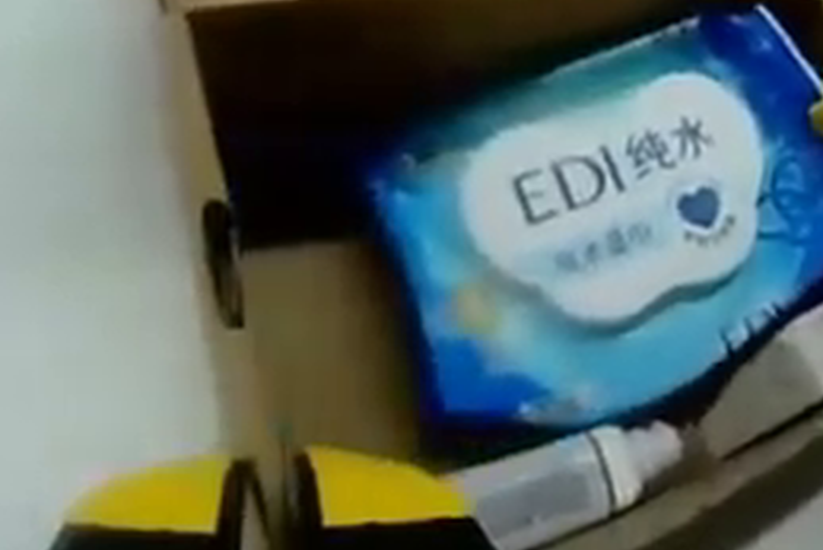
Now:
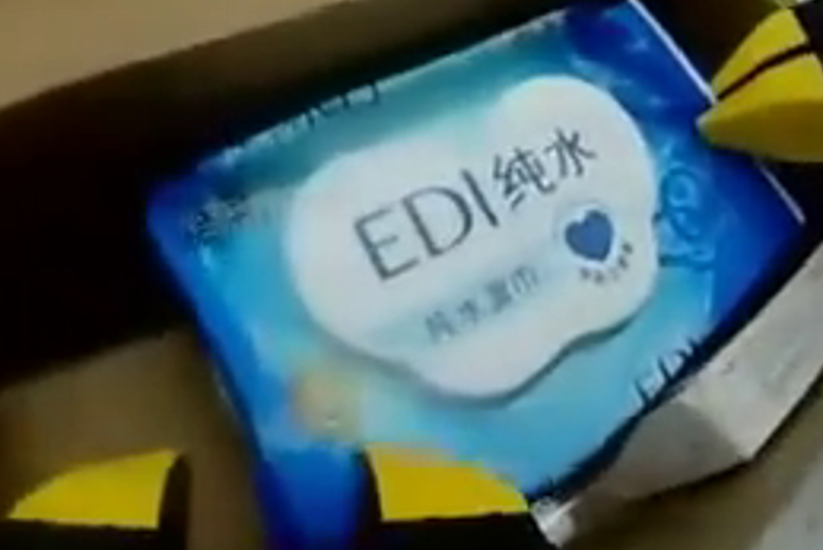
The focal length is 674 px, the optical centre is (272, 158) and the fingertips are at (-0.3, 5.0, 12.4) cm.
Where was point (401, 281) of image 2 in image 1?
[543, 226]
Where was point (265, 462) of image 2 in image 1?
[425, 343]
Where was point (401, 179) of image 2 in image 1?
[553, 149]
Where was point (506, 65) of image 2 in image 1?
[649, 61]
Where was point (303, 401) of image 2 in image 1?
[458, 304]
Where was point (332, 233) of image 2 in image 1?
[495, 185]
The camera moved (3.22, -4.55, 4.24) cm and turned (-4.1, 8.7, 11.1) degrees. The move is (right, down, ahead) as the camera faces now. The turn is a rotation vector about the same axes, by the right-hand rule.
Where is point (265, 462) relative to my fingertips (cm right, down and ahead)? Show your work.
Same point in image 1: (425, 343)
Lens distortion: too large to triangulate
Depth ≈ 13.8 cm
Right of the camera ≈ -0.2 cm
Down from the camera ≈ 6.7 cm
Offset = (right, down, depth) - fingertips = (-0.2, 6.7, 13.8) - (-0.3, 5.0, 12.4) = (0.1, 1.7, 1.4) cm
Would the fingertips close on that exact spot? maybe
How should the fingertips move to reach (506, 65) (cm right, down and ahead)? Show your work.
Same point in image 1: (649, 61)
Lens distortion: too large to triangulate
Depth ≈ 19.0 cm
Right of the camera ≈ 7.0 cm
Down from the camera ≈ -2.8 cm
Offset = (right, down, depth) - fingertips = (7.0, -2.8, 19.0) - (-0.3, 5.0, 12.4) = (7.3, -7.8, 6.6) cm
Would the fingertips close on that exact spot? no
